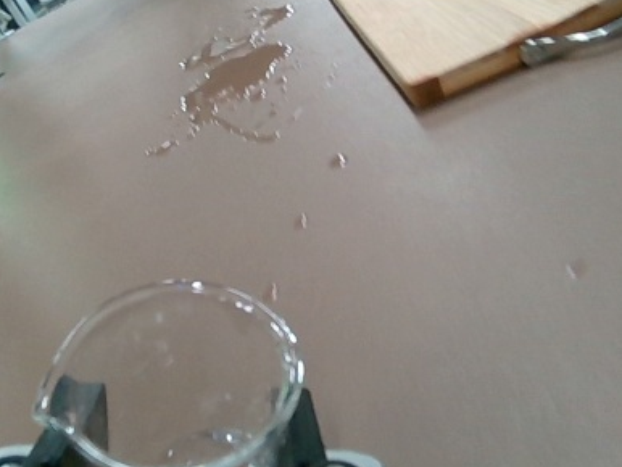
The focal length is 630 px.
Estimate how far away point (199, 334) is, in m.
0.156
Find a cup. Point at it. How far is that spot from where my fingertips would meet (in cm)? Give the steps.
Where the fingertips would meet: pixel (193, 421), depth ~ 16.4 cm
Cup: pixel (195, 364), depth ~ 15.8 cm
Ahead = object depth - fingertip depth = 15.8 - 16.4 = -0.6 cm
Right of the fingertips ~ 0.1 cm
Down from the fingertips ~ -1.7 cm
Distance = sqrt(ahead**2 + right**2 + down**2) = sqrt((-0.6)**2 + 0.1**2 + (-1.7)**2) = 1.8 cm
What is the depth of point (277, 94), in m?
0.472
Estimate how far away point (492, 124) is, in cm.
30.9
